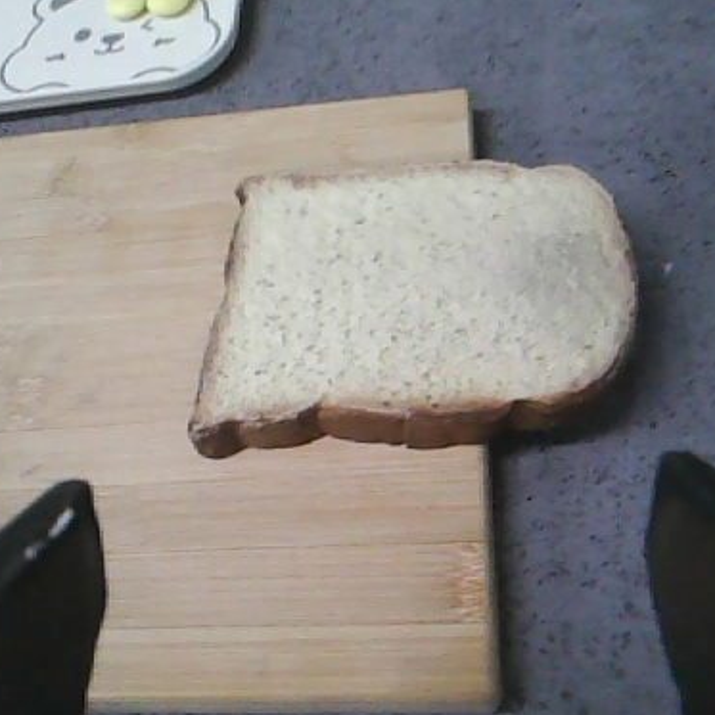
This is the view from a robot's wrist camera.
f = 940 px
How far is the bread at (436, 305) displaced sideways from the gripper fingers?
right by 1.9 centimeters
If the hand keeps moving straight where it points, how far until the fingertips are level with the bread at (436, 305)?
18.2 centimeters
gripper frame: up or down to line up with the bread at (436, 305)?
down
